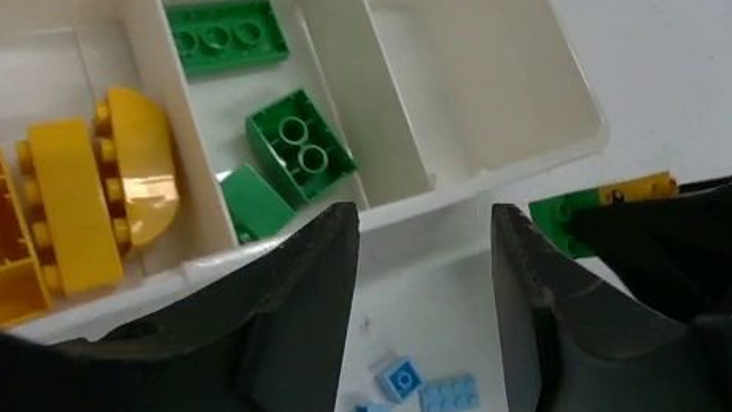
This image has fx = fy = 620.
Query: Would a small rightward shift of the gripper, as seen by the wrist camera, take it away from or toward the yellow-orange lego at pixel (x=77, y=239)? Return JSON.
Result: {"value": "away from"}
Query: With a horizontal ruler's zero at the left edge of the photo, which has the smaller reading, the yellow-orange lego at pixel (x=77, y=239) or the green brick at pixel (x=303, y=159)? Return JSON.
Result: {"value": "the yellow-orange lego"}
